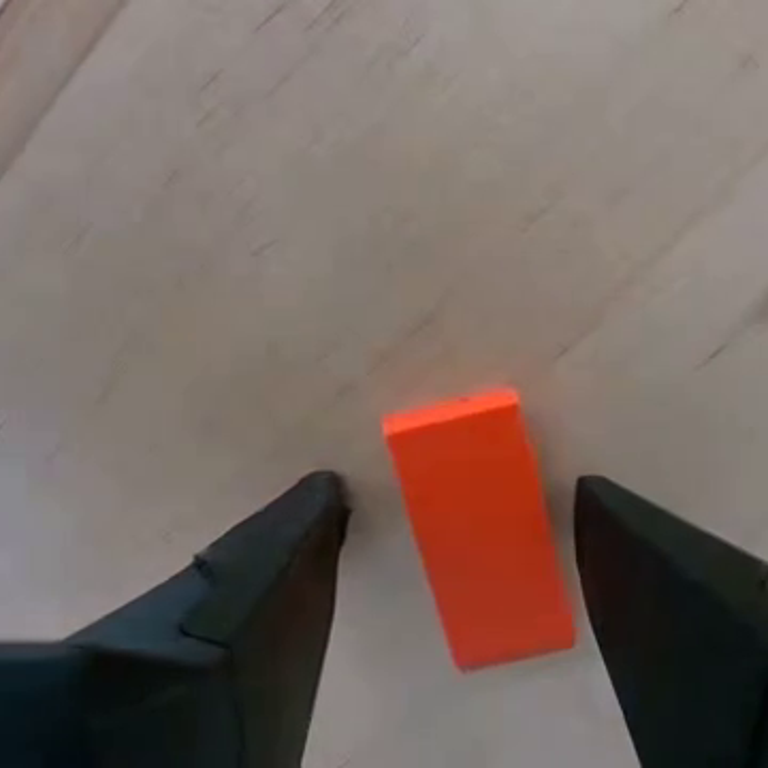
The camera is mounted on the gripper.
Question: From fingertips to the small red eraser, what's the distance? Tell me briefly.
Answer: About 1.4 centimetres from the small red eraser.

